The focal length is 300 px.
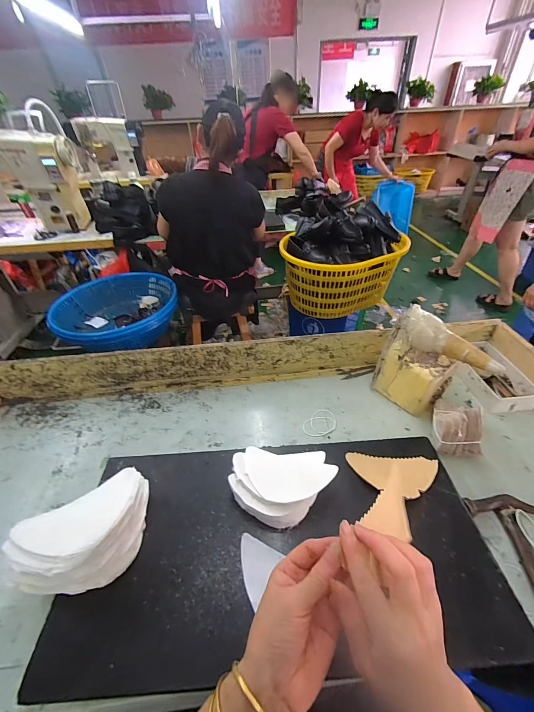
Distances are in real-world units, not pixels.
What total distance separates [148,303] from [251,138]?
1.385m

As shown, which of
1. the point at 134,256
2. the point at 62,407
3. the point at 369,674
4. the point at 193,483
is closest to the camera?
the point at 369,674

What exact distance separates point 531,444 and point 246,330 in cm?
117.0

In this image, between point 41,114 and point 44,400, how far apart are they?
1.418 metres

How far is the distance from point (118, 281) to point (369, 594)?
63.54 inches

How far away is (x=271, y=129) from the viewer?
1986mm

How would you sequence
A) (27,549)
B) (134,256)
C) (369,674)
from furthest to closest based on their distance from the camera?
(134,256) → (27,549) → (369,674)

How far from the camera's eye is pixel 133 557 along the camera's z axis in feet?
1.387

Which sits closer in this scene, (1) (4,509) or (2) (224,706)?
(2) (224,706)

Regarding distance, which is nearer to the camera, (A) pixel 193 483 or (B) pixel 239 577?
(B) pixel 239 577

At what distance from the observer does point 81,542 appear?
1.227ft

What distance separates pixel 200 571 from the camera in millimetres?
413

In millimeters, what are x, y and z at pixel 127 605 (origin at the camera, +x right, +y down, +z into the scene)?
(-180, 321, 387)

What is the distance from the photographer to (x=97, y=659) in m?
0.352

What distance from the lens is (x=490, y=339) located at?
74.2 cm

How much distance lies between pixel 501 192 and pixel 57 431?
2622 mm

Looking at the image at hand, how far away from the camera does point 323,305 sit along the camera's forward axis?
136.7 centimetres

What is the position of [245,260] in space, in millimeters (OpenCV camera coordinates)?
(-93, -412, 1297)

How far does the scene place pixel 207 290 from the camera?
1.312 m

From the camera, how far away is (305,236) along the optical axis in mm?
1271

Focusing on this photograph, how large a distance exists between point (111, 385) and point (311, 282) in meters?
0.906

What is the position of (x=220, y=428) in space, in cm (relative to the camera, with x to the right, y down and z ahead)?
(-9.9, 15.4, 63.5)

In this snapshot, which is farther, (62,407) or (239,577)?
(62,407)
